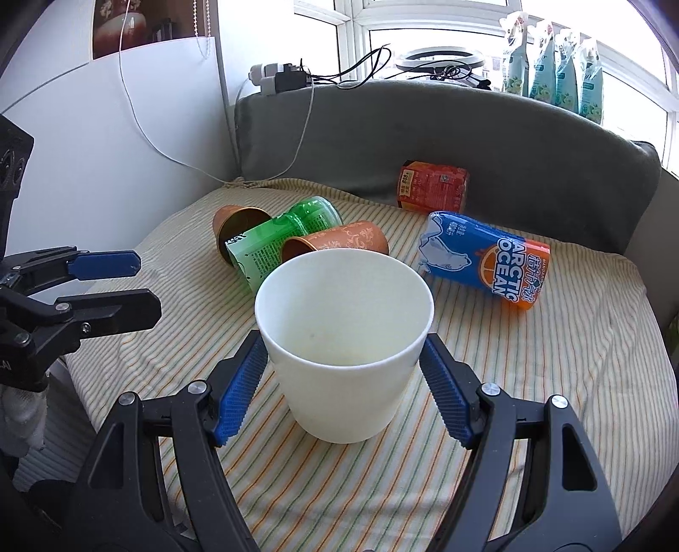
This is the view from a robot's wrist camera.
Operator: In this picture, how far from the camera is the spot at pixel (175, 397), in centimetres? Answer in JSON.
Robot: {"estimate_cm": 6.3}
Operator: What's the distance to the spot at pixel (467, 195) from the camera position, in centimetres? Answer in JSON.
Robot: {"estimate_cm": 36.0}
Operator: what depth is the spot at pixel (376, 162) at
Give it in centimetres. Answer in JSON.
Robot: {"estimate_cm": 40.2}
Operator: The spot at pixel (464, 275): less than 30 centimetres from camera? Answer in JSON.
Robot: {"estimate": true}
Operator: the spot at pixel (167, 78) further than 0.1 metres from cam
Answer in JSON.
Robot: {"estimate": true}
